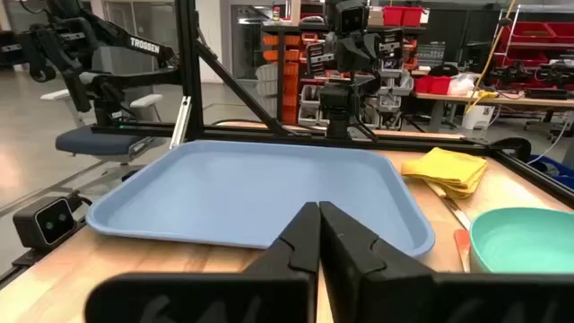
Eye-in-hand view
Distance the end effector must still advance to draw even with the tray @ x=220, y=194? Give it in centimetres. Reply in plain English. Ignoring sideways offset, the tray @ x=220, y=194 is ahead of the fingertips along the gripper's pointing direction by 33.1 cm.
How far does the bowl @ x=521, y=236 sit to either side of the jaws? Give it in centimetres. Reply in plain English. Compared with the fingertips, the bowl @ x=521, y=236 sits off to the side by 29.3 cm right.
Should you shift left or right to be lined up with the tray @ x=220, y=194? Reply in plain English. With respect to the fingers, the tray @ x=220, y=194 is located on the left.
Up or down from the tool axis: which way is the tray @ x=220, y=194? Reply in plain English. For pointing at the tray @ x=220, y=194, the required vertical shift in gripper coordinates is down.
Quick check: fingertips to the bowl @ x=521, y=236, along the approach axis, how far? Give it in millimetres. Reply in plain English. The approach depth from the fingertips to the bowl @ x=521, y=236 is about 221 mm.
